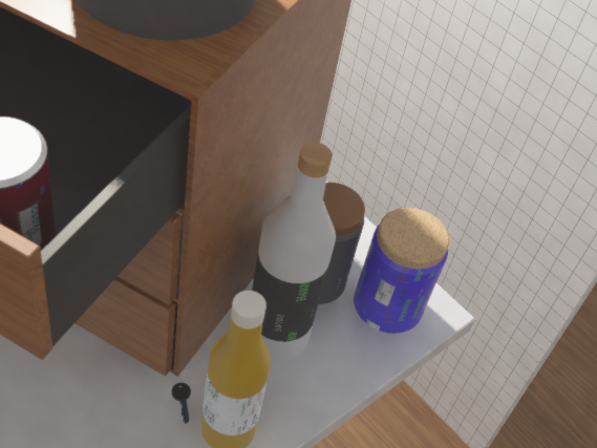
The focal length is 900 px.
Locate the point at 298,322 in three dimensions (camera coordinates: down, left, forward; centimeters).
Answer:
(10.8, 0.0, 98.2)

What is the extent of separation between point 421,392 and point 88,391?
111.0cm

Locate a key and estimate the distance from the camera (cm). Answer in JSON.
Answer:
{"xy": [183, 398], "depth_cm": 98.3}

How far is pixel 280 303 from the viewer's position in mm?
952

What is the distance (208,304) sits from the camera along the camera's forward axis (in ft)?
3.214

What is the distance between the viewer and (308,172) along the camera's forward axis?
0.833 metres

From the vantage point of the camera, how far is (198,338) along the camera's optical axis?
1008 millimetres

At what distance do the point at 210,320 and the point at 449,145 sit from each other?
0.679 meters

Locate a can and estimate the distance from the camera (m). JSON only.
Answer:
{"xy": [3, 175], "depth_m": 0.643}

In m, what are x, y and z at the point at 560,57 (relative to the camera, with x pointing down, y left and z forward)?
(-0.237, -0.372, 1.284)

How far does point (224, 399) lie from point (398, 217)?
0.293 metres

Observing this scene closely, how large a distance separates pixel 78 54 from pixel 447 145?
0.799 meters

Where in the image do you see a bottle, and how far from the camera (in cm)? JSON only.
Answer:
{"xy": [236, 378], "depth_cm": 84.4}

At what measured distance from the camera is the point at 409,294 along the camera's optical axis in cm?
101.6

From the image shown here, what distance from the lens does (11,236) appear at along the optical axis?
23.23 inches

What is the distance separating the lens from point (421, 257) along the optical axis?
0.981 m

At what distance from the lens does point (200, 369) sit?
1.013 m
